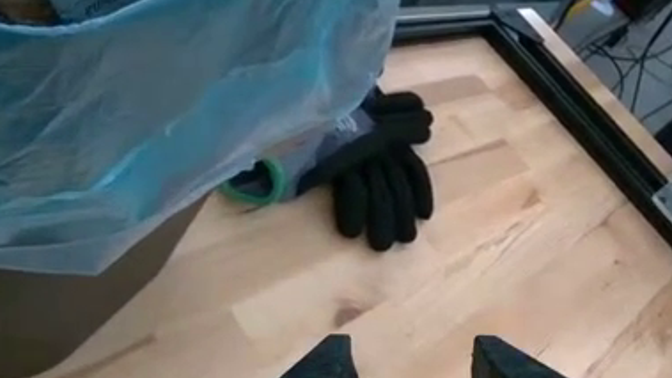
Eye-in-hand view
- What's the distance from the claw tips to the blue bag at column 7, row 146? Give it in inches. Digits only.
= 3.8
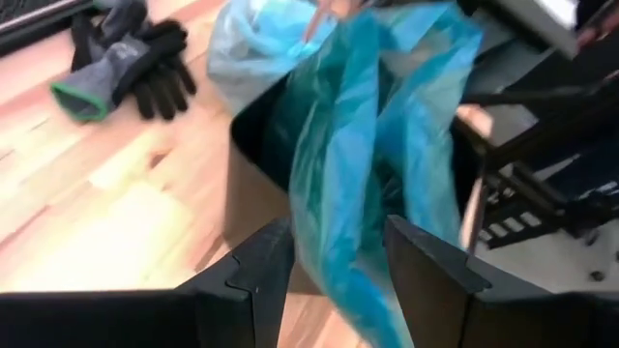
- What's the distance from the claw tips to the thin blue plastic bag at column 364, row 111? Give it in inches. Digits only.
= 3.5
